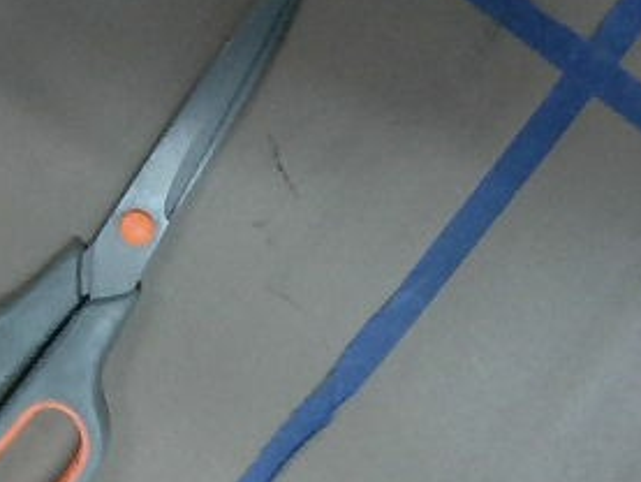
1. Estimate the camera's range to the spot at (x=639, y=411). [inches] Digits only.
11.7
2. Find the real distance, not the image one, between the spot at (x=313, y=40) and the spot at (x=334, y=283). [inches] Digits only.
2.5
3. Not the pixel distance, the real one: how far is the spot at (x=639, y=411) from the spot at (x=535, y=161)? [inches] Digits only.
3.1
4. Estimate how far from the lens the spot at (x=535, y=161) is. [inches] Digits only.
11.0
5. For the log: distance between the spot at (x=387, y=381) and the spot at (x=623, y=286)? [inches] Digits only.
2.7
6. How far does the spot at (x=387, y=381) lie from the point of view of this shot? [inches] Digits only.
11.5
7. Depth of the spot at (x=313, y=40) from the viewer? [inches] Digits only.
10.6
